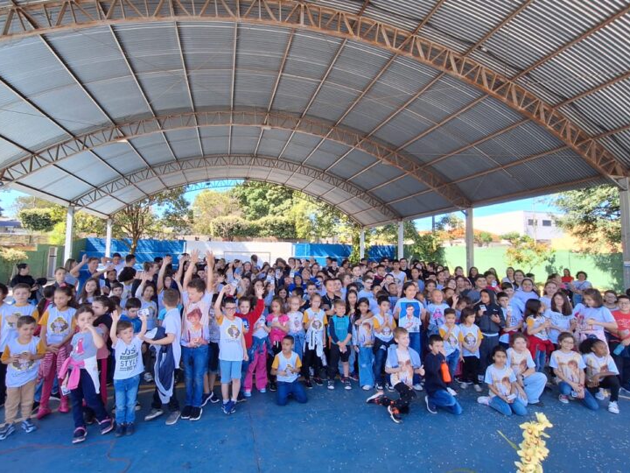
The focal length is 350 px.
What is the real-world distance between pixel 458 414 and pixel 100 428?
4010mm

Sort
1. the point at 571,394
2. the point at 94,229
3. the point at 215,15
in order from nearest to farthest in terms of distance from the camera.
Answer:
the point at 571,394 < the point at 215,15 < the point at 94,229

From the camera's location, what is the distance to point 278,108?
1250cm

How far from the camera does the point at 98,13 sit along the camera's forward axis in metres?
6.69

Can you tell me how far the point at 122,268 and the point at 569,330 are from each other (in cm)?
765

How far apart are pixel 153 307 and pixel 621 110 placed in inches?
417

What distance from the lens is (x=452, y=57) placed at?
827 centimetres

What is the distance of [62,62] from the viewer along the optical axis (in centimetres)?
777

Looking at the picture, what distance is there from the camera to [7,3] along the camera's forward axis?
19.4 feet

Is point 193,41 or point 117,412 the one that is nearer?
point 117,412

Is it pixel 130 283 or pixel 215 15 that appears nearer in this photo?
pixel 130 283

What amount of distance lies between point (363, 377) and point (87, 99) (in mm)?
10349

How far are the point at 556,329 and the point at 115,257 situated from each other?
7633mm

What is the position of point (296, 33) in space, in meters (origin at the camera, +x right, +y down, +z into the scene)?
(-0.47, -4.82, 8.38)

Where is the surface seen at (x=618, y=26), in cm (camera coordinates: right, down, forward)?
(533, -371, 662)

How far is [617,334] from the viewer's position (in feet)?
17.8

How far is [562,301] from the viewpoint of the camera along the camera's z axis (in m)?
5.57

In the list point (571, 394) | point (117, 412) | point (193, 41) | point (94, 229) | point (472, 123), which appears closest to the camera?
point (117, 412)

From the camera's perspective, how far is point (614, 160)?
9.79 metres

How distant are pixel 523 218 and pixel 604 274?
3124 cm

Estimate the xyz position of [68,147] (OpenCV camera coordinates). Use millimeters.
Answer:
(-8694, -3132, 11878)

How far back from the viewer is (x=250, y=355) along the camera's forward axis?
4636mm
